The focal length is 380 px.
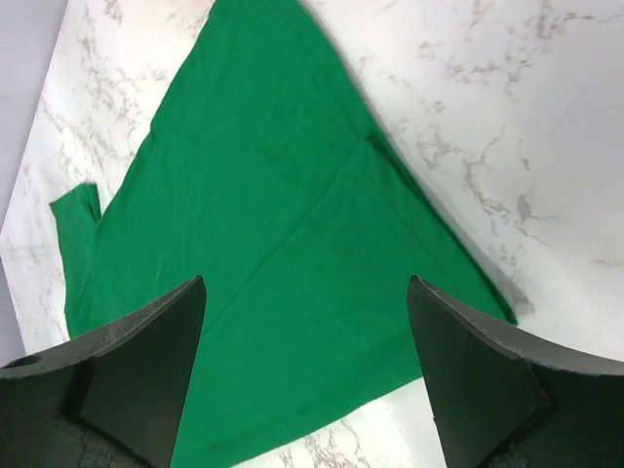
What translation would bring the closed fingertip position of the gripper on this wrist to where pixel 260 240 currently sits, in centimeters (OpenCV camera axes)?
(-3.7, -1.7, 15.0)

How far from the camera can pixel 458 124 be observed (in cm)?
19.9

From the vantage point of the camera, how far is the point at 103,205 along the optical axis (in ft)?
1.596

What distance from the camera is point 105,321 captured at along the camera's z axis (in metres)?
0.506

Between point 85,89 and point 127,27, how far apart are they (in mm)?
130

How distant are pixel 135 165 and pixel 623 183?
16.39 inches

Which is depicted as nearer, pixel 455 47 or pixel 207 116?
pixel 455 47

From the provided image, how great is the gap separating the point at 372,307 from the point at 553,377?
0.182 metres

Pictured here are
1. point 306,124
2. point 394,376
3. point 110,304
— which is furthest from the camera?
point 110,304

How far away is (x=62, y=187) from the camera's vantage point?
57.5 centimetres

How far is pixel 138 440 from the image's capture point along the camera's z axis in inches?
3.64

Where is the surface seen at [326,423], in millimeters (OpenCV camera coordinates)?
(11, 136, 274)

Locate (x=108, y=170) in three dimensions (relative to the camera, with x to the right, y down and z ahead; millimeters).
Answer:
(-249, -80, 469)

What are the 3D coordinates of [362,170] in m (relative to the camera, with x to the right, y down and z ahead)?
(0.032, -0.040, 0.234)

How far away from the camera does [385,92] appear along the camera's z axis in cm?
22.4

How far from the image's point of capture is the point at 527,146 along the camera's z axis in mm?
180

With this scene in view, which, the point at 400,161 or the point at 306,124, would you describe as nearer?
the point at 400,161

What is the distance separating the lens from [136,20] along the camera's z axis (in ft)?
1.298

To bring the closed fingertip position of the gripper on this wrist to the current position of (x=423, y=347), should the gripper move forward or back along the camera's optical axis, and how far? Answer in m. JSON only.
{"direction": "back", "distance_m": 0.019}

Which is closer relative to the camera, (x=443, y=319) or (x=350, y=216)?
(x=443, y=319)

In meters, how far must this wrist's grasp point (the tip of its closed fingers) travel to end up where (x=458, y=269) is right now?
0.096

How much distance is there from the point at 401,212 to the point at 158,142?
10.77 inches

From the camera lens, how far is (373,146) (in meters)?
0.225

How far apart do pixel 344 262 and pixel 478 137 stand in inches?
4.30

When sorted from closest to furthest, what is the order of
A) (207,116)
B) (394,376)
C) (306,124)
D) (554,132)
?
1. (554,132)
2. (394,376)
3. (306,124)
4. (207,116)

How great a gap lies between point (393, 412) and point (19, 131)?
748mm

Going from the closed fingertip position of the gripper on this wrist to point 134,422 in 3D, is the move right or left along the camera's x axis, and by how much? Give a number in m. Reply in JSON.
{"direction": "left", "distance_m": 0.040}
